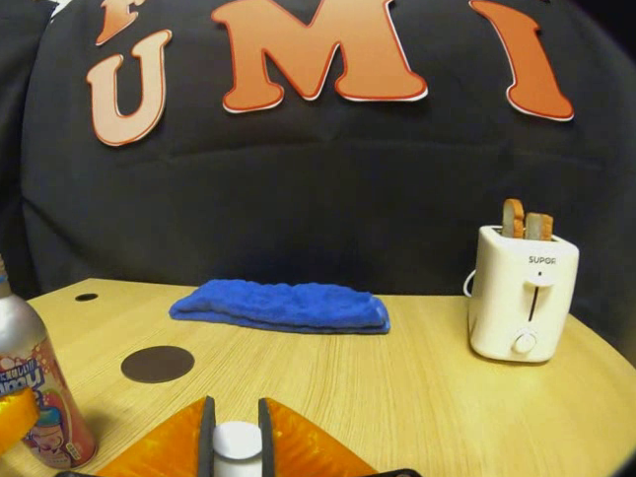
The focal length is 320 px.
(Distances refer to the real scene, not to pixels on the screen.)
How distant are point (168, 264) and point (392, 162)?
1.769 ft

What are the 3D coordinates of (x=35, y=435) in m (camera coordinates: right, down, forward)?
(-0.178, 0.151, 0.104)

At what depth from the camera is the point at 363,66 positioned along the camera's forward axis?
47.3 cm

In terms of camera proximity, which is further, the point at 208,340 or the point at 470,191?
the point at 470,191

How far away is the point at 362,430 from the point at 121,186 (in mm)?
739

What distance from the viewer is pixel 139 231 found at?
2.160 feet

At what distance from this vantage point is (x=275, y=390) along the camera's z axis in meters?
0.29

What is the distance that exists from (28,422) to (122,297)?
0.56m

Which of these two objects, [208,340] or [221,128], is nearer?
[208,340]

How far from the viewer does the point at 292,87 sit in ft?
1.70

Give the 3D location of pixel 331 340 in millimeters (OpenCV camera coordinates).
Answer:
(25, 161, 428)

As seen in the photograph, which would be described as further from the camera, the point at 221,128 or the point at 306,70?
the point at 221,128

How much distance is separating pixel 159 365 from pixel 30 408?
23.9cm

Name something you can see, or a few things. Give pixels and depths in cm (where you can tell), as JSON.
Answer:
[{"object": "worktop", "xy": [418, 396], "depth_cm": 28.1}, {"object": "bright blue cloth", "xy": [281, 306], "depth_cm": 48.8}, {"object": "dark brown round coaster", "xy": [158, 365], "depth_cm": 32.1}, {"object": "lid", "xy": [236, 442], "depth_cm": 10.1}, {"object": "cream toaster", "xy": [523, 295]}]

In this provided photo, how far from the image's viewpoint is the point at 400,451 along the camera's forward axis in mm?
199

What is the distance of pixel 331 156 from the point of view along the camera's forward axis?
54.0cm

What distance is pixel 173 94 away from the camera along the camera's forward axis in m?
0.57

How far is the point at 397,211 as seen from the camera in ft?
1.78
